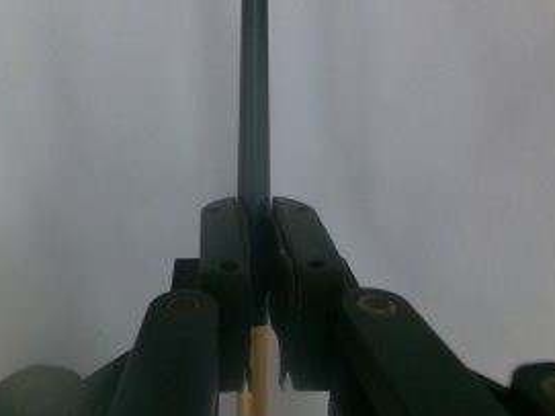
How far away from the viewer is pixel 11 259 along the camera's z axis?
5.73 inches

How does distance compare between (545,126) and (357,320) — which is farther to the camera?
(545,126)

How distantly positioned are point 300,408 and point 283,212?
0.286 feet

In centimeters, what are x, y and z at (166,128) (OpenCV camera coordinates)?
(-3.8, -2.7, 14.9)

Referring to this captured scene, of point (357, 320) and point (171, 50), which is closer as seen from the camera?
point (357, 320)

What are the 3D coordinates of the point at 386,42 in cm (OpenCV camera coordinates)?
(3.5, -5.5, 15.4)

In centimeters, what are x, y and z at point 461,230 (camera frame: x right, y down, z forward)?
(6.0, 0.7, 15.7)

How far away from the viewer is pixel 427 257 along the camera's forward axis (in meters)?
0.156

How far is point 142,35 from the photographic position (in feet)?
0.487

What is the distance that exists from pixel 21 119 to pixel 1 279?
5.7 cm

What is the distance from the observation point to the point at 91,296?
148 mm

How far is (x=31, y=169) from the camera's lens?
0.479ft

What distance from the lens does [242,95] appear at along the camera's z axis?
9.0cm

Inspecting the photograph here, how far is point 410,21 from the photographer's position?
0.155 metres

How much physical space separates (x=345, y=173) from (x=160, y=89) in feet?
0.226

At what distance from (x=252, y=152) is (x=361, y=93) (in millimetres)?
77

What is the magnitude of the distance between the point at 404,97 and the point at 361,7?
33 millimetres

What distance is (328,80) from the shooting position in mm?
153

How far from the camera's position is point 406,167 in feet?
0.509

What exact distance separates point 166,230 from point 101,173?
0.030 m
